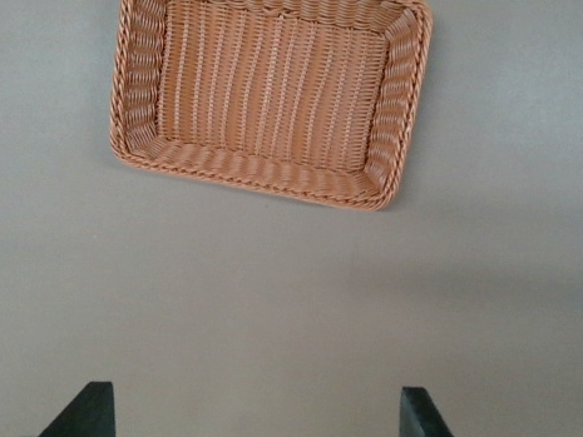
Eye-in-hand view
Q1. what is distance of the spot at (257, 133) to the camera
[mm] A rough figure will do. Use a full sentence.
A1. The camera is separated from the spot at (257, 133) by 615 millimeters.

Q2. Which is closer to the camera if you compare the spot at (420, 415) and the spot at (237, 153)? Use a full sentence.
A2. Depth-wise, of the spot at (420, 415) and the spot at (237, 153), the nearer is the spot at (420, 415).

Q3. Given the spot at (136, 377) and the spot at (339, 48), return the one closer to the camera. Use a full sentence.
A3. Of the spot at (136, 377) and the spot at (339, 48), the camera is closer to the spot at (339, 48).

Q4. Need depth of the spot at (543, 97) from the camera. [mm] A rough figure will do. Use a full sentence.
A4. The spot at (543, 97) has a depth from the camera of 601 millimeters.

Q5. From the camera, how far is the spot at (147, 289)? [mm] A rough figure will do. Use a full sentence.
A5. The spot at (147, 289) lies at roughly 660 millimeters from the camera.

